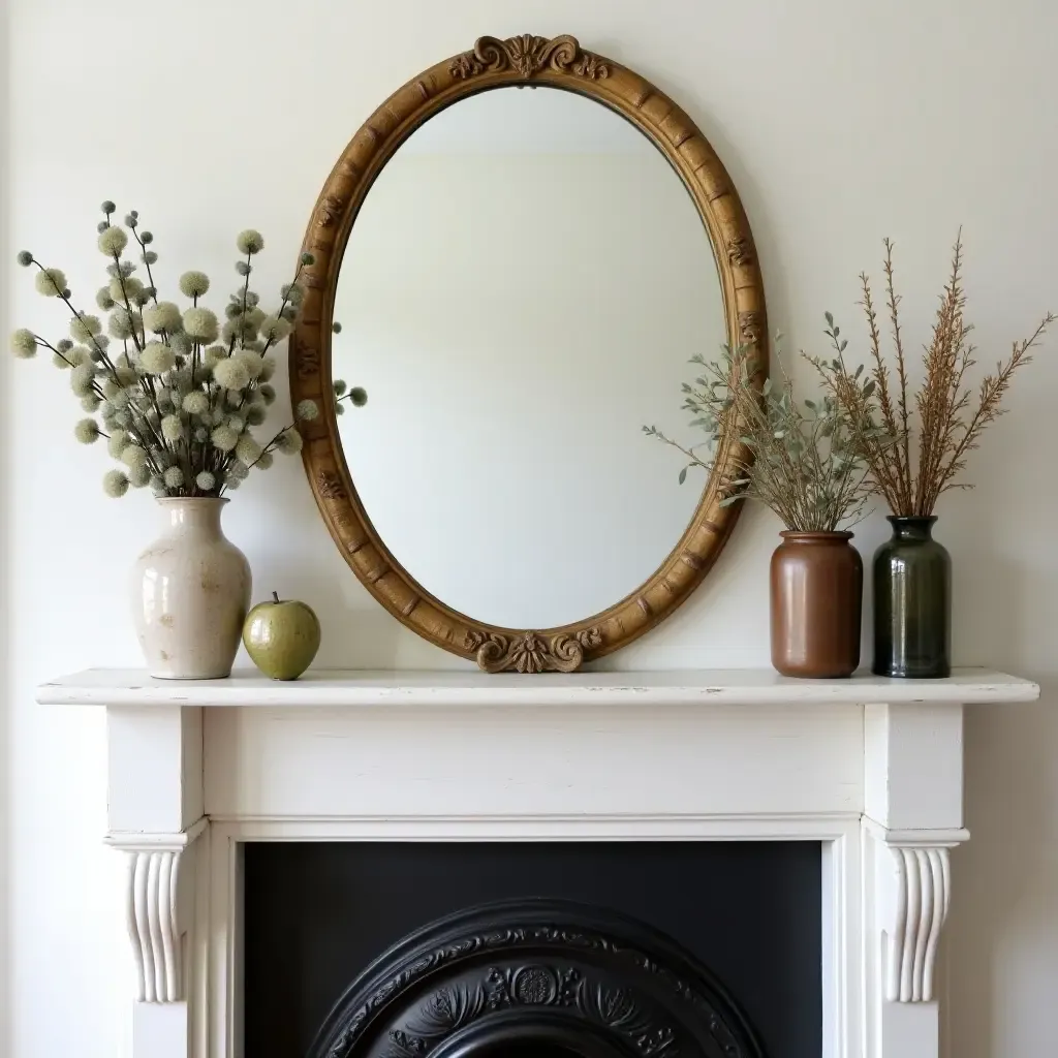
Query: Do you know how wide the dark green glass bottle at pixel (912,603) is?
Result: 0.09 m
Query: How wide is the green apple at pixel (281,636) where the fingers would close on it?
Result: 0.09 m
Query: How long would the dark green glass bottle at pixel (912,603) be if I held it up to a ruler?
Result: 0.19 m
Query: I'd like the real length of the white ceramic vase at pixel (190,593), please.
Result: 0.22 m
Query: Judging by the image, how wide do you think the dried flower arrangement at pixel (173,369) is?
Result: 0.39 m
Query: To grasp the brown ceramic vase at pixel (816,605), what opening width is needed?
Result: 0.11 m
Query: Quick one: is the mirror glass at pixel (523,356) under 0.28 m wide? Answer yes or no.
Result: No
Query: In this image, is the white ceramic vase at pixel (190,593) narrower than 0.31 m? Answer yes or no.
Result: Yes
